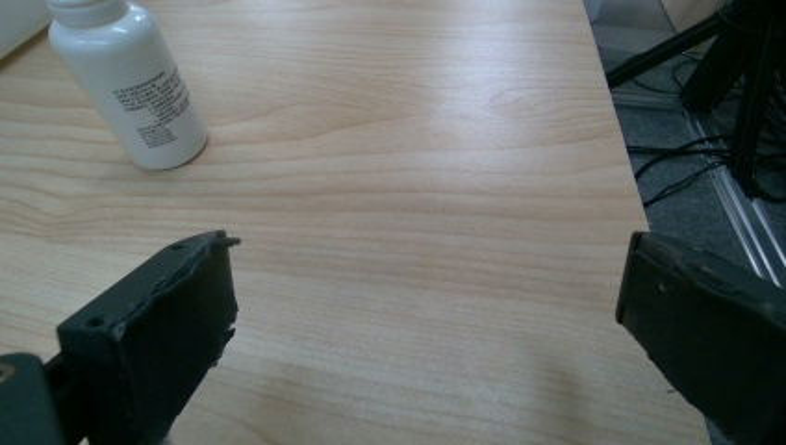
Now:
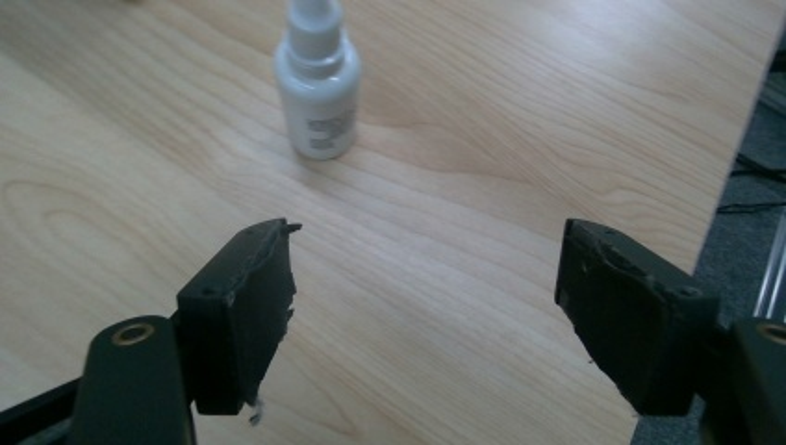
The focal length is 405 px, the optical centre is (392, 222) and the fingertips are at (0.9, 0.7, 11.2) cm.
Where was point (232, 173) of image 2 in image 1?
[64, 214]
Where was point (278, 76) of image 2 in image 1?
[54, 44]
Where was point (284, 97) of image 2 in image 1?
[73, 68]
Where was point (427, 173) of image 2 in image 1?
[299, 142]
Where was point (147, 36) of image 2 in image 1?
out of view
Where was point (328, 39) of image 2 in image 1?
out of view
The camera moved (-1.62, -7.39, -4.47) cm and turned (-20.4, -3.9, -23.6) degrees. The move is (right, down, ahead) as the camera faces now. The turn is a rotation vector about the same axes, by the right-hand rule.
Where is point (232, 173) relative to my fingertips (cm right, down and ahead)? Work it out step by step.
Same point in image 1: (64, 214)
Lens distortion: small
Without the rotation = (64, 214) rotated by (20.4, 3.9, 23.6) degrees = (130, -71)
Shift in y = -71 - 173 = -244 px
Pixels from centre = -71 - 222 = -293 px
Depth = (focal length * move down - pixels from centre * move ahead) / shift = (405 * (-7.39) - (-293) * (-4.47)) / (-244) = (-2992.95 - 1309.71) / (-244) = -4302.66 / (-244) = 17.6 cm
Right of the camera = (x - centre x) * depth / focal length = (232 - 392) * 17.6 / 405 = -7.0 cm
Down from the camera = (y - centre y) * depth / focal length = (173 - 222) * 17.6 / 405 = -2.1 cm
Offset = (right, down, depth) - fingertips = (-7.0, -2.1, 17.6) - (0.9, 0.7, 11.2) = (-7.9, -2.8, 6.4) cm
Is that point where the fingertips would close? no
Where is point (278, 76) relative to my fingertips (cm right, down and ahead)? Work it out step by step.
Same point in image 1: (54, 44)
Lens distortion: small
Without the rotation = (54, 44) rotated by (20.4, 3.9, 23.6) degrees = (151, -320)
Shift in y = -320 - 76 = -396 px
Pixels from centre = -320 - 222 = -542 px
Depth = (focal length * move down - pixels from centre * move ahead) / shift = (405 * (-7.39) - (-542) * (-4.47)) / (-396) = (-2992.95 - 2422.74) / (-396) = -5415.69 / (-396) = 13.7 cm
Right of the camera = (x - centre x) * depth / focal length = (278 - 392) * 13.7 / 405 = -3.9 cm
Down from the camera = (y - centre y) * depth / focal length = (76 - 222) * 13.7 / 405 = -4.9 cm
Offset = (right, down, depth) - fingertips = (-3.9, -4.9, 13.7) - (0.9, 0.7, 11.2) = (-4.8, -5.6, 2.5) cm
Is that point where the fingertips would close? no
